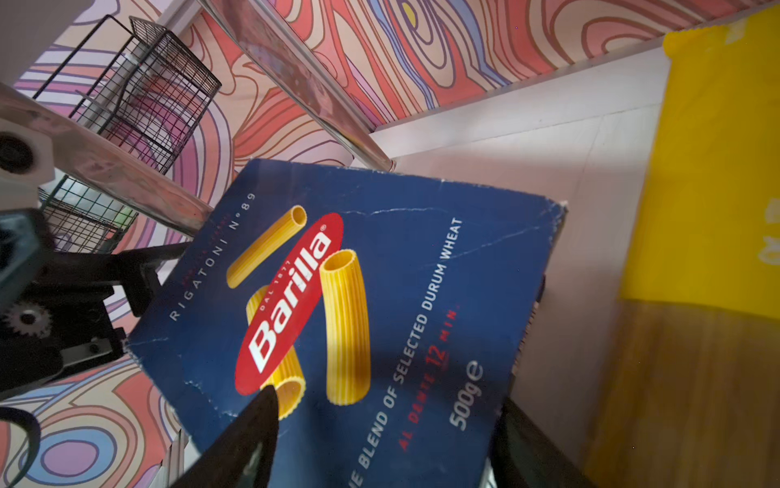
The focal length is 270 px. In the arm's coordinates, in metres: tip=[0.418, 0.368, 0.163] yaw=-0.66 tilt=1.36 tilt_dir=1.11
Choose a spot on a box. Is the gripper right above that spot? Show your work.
Box: at (399, 265)
Where the gripper would land: (371, 398)
Offset right in the image ≈ 0.022 m
Offset up in the image ≈ 0.039 m
Image right, in the arm's axes = (cos(yaw), sin(yaw)) = (cos(-0.66), sin(-0.66)) = (0.790, -0.613)
Image up, in the arm's axes = (-sin(yaw), cos(yaw)) = (0.613, 0.790)
Move = offset right × image right + offset up × image up = 0.022 × (0.790, -0.613) + 0.039 × (0.613, 0.790) = (0.041, 0.017) m
Target = tip + move = (0.418, 0.368) + (0.041, 0.017) = (0.459, 0.385) m
Length of the move = √(0.041² + 0.017²) = 0.044 m
Lined up (within 0.02 m)? 0.044 ≥ 0.02, so no
